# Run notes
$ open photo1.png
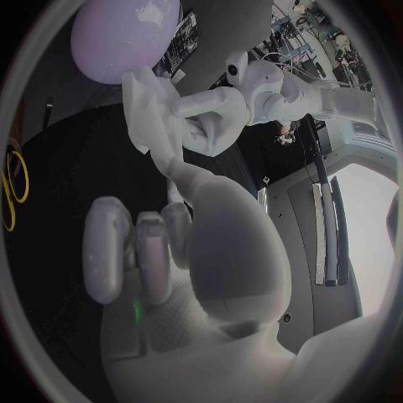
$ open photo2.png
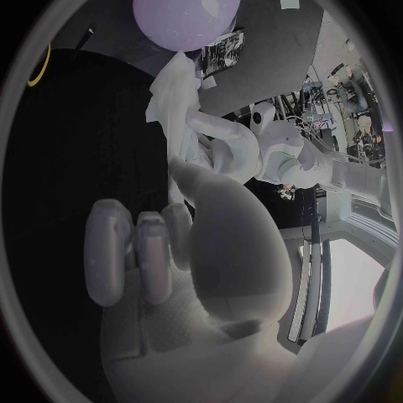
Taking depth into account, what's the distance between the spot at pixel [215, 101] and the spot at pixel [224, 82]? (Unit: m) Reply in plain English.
They're about 0.13 meters apart.
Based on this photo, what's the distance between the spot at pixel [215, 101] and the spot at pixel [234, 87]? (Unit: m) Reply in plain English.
It's about 0.11 meters.
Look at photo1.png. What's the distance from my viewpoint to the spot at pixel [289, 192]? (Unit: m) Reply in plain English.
It's roughly 1.81 meters from the lens.
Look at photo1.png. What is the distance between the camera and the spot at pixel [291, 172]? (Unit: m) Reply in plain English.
Roughly 2.15 meters.
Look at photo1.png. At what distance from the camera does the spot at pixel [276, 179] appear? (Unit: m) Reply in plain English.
The camera is 2.33 meters from the spot at pixel [276, 179].
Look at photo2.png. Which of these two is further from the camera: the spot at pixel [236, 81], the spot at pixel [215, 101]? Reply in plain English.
It would be the spot at pixel [215, 101].
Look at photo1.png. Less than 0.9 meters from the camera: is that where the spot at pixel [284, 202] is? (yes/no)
no
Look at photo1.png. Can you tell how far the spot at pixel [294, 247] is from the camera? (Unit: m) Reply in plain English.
1.13 meters or so.
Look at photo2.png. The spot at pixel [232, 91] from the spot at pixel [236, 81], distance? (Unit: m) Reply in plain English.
Best guess: 0.06 meters.
